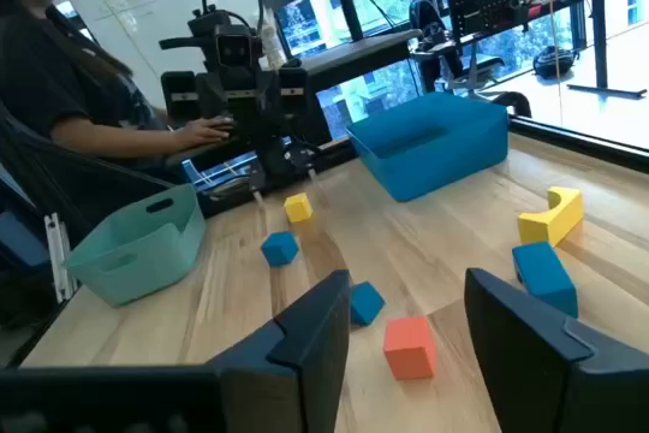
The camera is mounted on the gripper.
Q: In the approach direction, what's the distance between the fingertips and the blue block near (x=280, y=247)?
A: Estimated 32.1 cm.
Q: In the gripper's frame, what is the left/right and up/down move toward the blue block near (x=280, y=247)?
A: The gripper should go 12.2 cm left and 13.8 cm down.
